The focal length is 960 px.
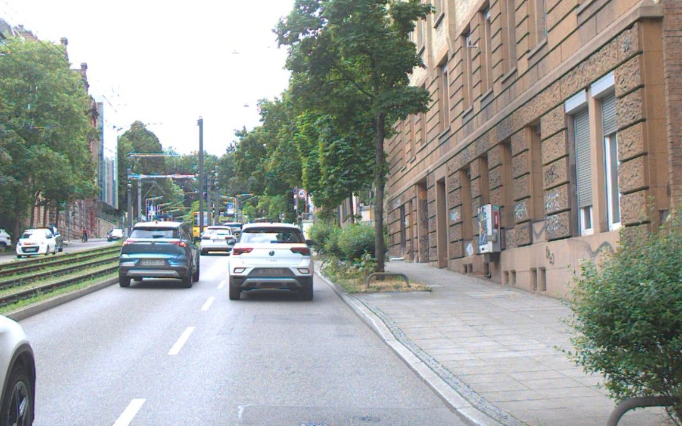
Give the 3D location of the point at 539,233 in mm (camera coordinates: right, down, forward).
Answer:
(3868, 391, 19005)

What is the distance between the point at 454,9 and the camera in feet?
88.7

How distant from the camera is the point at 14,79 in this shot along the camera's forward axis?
68446 millimetres

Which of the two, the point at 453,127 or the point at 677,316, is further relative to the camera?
the point at 453,127

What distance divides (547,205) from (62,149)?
52.8m

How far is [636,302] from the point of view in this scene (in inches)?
215

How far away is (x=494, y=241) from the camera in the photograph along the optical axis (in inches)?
846

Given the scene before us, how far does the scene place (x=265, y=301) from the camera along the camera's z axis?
19.5 metres

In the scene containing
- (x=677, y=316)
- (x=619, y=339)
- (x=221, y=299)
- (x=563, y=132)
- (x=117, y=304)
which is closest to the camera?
(x=677, y=316)

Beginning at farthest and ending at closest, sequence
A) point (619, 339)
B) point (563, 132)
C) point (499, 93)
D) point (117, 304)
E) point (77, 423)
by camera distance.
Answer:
1. point (499, 93)
2. point (117, 304)
3. point (563, 132)
4. point (77, 423)
5. point (619, 339)

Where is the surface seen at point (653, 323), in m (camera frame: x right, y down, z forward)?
(1.73, 0.59, 5.43)

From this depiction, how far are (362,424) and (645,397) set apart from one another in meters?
2.45

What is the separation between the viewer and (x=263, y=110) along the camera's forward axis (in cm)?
6744

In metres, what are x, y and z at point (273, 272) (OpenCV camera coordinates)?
(-1.33, 1.12, 18.96)

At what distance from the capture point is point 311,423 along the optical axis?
7.56 meters

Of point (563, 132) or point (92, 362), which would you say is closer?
point (92, 362)

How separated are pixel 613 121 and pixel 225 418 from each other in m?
9.55

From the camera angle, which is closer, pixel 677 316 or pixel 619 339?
pixel 677 316

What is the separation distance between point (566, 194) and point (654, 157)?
12.8 feet

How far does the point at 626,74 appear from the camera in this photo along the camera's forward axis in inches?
558

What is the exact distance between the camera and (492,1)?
74.5 feet

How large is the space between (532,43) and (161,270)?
9.60 metres

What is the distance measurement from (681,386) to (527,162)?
13804mm
